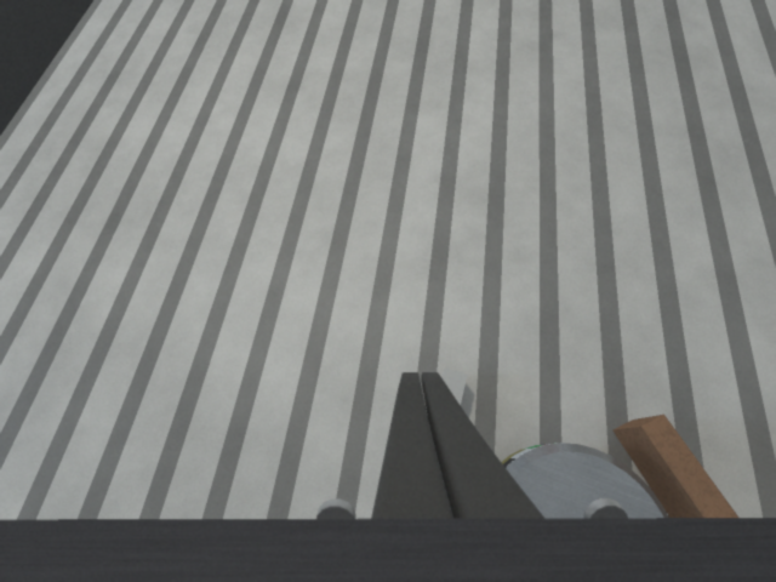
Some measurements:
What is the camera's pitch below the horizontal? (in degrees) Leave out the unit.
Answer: 66
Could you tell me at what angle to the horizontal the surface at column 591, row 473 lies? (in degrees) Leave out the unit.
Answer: 0
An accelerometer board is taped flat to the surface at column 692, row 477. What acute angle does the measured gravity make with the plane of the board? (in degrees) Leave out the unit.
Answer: 90
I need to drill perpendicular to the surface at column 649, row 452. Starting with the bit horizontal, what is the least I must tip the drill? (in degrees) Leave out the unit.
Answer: 0
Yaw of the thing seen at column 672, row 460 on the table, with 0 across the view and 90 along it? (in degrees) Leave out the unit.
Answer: 66
